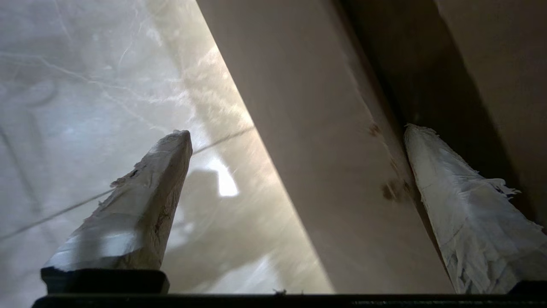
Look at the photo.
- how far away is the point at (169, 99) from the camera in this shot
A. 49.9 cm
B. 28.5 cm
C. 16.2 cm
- A. 49.9 cm
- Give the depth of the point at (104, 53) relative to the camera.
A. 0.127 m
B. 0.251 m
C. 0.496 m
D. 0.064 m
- C. 0.496 m
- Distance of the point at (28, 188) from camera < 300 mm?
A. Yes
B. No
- B. No
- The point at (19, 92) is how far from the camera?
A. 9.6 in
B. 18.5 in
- B. 18.5 in
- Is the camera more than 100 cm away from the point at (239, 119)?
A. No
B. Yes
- A. No
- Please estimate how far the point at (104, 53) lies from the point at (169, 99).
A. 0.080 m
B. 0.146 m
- B. 0.146 m
